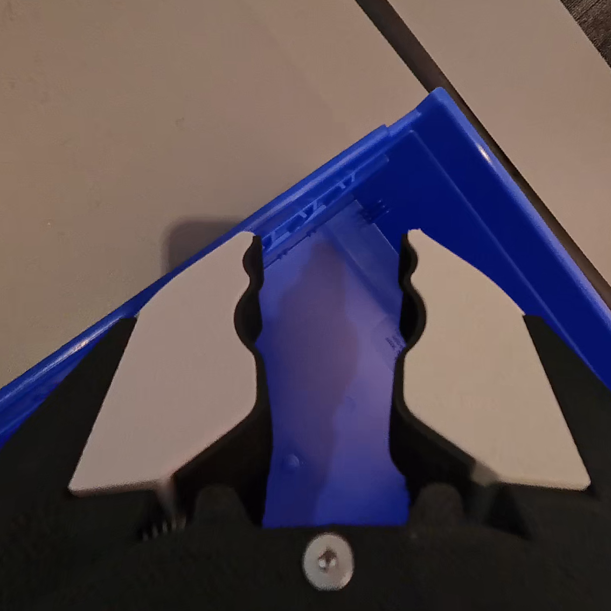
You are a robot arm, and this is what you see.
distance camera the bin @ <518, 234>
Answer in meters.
0.191 meters
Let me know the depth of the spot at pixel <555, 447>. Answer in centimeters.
6.7 centimeters
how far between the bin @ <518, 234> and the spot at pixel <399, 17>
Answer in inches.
8.1 inches
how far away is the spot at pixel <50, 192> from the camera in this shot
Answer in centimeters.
22.8 centimeters
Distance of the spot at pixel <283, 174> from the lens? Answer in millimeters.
261 millimeters
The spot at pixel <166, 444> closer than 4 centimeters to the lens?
no
